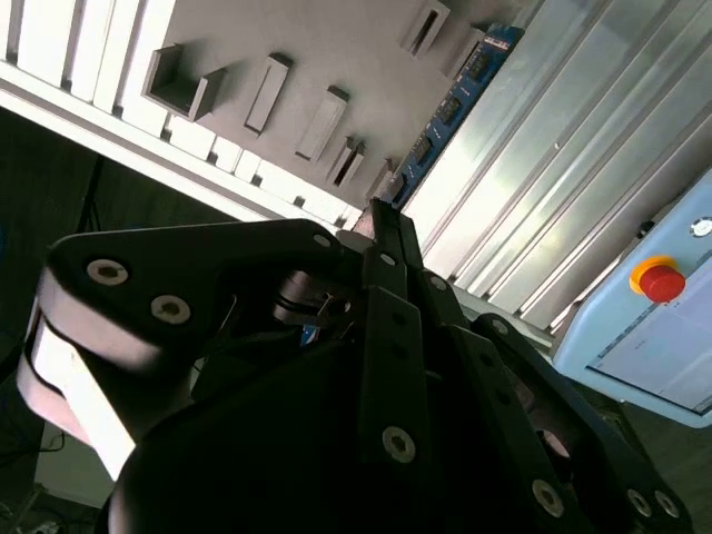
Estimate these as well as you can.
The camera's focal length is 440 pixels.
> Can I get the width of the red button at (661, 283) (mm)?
approx. 29 millimetres
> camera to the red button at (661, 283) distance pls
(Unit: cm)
approx. 33.9 centimetres
